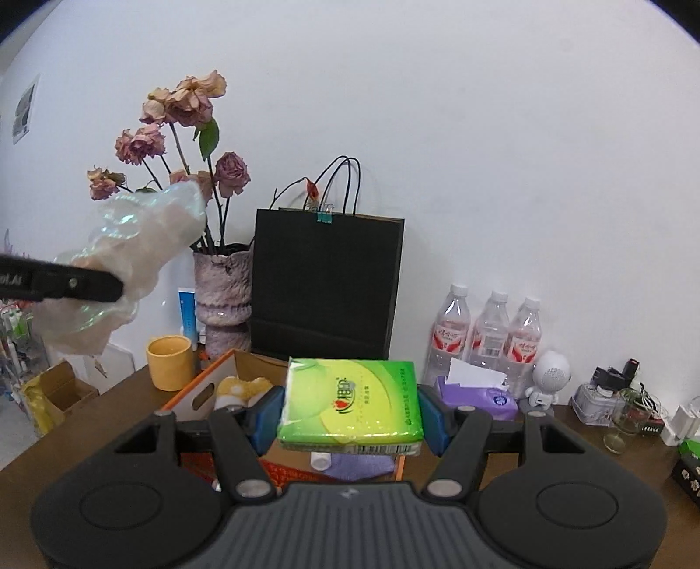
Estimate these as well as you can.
### Next: the orange cardboard box at 206,389 or the purple cloth at 358,465, which is closer to the camera?
purple cloth

### Checking: how far is the spot at pixel 207,60 from my camera right now, in centimeters? Number only.
54.7

### What distance separates the black paper bag at 325,284 from the camera, in centimeters? Number only.
53.0

### I'd like the distance from the camera to the green tissue pack at 350,399. Measure in centimeters. Number only.
13.2

### Depth to the spot at pixel 495,216, please. Measure in centimeters. Number only.
53.1

### From the camera's viewpoint, is the wrap at 126,262 closer in than the purple tissue box at 477,393? Reply YES or NO.
YES

